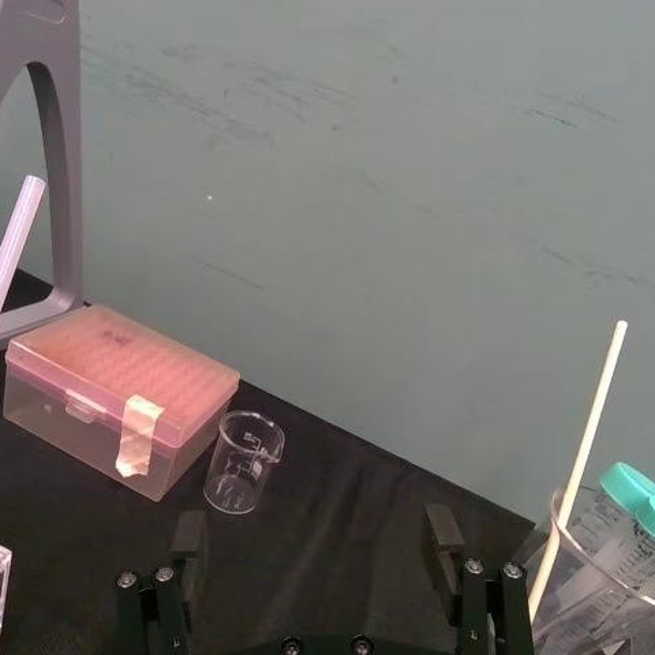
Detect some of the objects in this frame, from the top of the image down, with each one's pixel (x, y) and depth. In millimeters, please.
pink pipette tip box: [138, 405], 286 mm
small glass beaker: [250, 444], 332 mm

